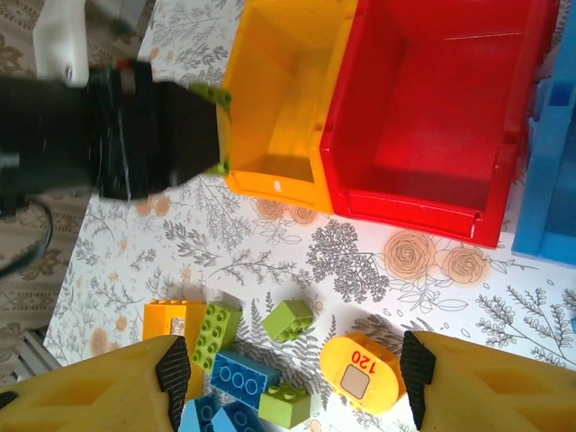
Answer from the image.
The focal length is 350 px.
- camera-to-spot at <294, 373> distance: 31.5 centimetres
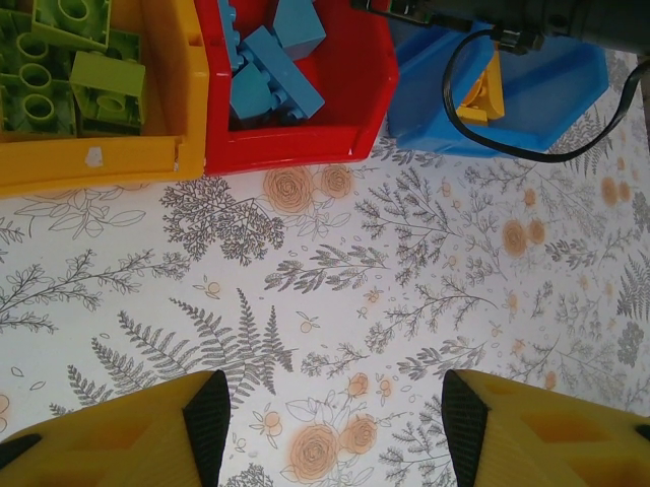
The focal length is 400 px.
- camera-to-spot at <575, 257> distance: 47.1 centimetres
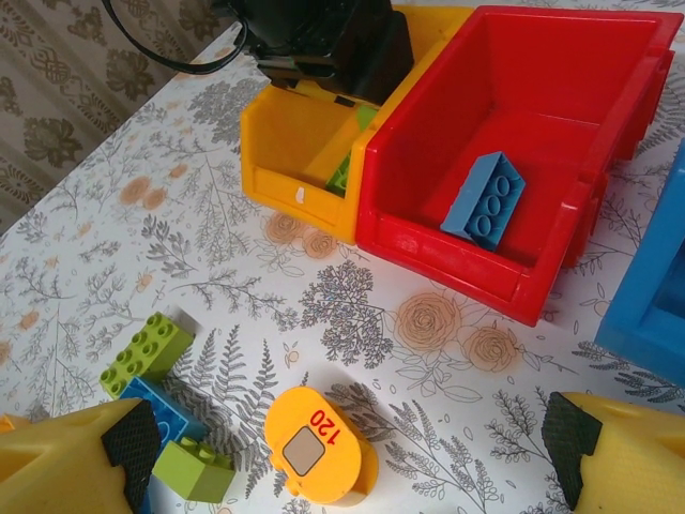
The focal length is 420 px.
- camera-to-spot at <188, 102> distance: 52.1 centimetres
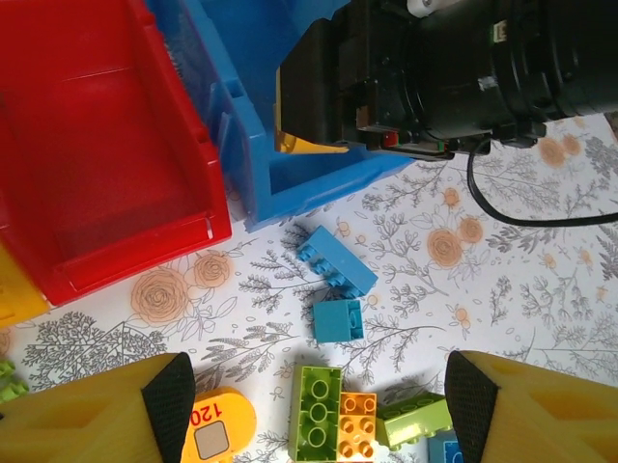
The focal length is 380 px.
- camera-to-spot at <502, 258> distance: 38.8 centimetres
